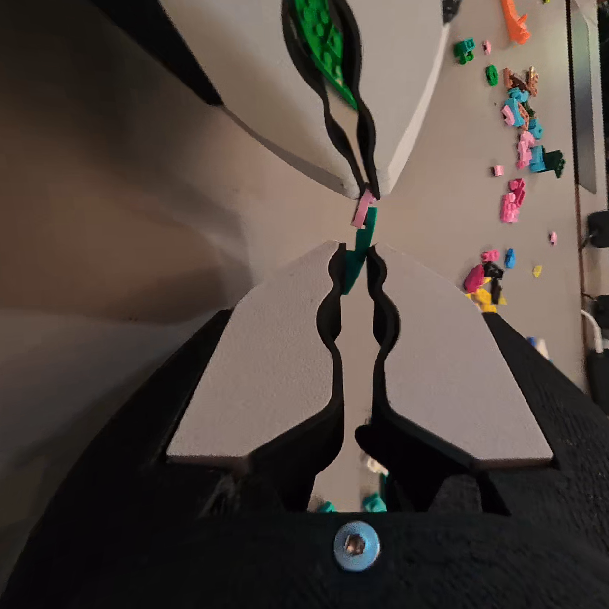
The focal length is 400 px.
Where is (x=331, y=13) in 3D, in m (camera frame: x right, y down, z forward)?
(0.014, -0.132, 0.167)

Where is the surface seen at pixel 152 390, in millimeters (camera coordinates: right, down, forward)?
(-28, 16, 82)

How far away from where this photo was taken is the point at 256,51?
9.0 centimetres

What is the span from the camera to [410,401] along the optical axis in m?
0.073

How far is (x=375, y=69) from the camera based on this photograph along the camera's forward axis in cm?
9.2

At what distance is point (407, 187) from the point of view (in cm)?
21.7

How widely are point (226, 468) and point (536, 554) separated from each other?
0.149 feet

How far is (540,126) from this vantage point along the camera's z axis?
1.175 feet

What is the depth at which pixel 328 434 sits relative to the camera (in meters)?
0.074

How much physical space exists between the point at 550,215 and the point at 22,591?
17.70 inches

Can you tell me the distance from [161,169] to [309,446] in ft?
0.339

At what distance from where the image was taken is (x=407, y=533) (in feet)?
0.171

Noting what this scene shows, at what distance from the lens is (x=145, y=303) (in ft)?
0.433

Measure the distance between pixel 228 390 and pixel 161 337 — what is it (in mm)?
63

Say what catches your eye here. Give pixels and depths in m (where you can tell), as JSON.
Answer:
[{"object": "dark green plate", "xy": [360, 254]}, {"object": "pink plate", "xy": [362, 208], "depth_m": 0.133}, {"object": "bright green studded plate", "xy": [318, 30], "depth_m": 0.165}]

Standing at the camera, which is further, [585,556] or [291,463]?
[291,463]
